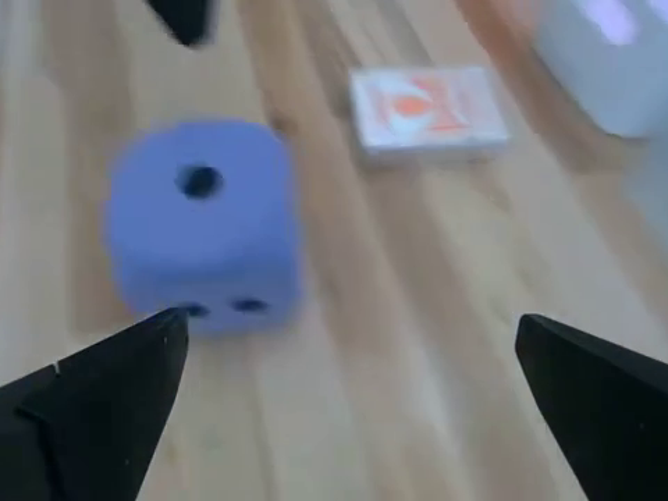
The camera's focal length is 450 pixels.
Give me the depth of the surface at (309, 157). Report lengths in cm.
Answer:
29.6 cm
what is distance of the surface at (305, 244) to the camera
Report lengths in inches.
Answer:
10.5 in
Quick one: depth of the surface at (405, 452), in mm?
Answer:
219 mm
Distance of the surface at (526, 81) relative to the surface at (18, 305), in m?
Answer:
0.364 m
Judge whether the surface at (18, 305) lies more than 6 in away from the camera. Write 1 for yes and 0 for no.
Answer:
1
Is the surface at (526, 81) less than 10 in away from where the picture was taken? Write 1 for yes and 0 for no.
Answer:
0
